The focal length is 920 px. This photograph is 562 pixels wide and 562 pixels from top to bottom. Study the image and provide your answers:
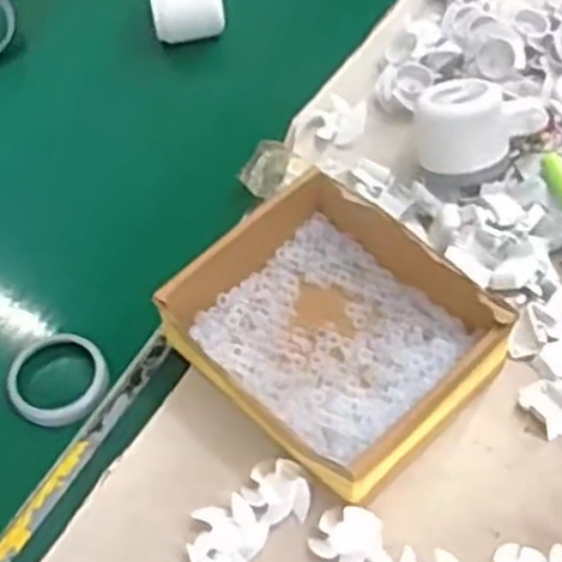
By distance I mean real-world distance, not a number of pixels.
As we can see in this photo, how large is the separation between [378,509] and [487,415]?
0.299ft

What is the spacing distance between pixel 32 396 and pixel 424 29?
0.40 m

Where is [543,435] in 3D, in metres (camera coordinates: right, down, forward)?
(0.152, 0.090, 0.519)

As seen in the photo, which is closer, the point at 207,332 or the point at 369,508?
the point at 369,508

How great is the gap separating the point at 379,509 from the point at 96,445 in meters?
0.17

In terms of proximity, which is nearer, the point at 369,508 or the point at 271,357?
the point at 369,508

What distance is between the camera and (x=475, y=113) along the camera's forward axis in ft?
1.97

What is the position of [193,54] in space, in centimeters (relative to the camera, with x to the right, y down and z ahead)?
(-7.1, -18.5, 76.9)

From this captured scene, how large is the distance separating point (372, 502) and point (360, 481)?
0.04 meters

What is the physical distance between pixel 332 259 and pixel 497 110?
0.479 ft

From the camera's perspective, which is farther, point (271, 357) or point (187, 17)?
point (187, 17)

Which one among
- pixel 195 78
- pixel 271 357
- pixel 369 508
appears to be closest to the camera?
pixel 369 508

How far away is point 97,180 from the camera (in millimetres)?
743

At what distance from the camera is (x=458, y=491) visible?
0.50m

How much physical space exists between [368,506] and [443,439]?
0.06 m

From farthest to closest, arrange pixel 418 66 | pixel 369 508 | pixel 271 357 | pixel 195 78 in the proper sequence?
pixel 195 78 > pixel 418 66 > pixel 271 357 > pixel 369 508

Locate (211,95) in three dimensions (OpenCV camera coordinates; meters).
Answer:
(-0.056, -0.151, 0.764)

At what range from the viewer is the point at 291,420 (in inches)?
20.66

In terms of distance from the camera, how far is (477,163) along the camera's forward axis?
606 mm

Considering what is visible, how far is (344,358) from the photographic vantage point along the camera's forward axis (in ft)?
1.82

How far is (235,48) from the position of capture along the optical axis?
0.78 m

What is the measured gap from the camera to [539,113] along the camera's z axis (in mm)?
604

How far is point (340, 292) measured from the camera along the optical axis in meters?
0.58
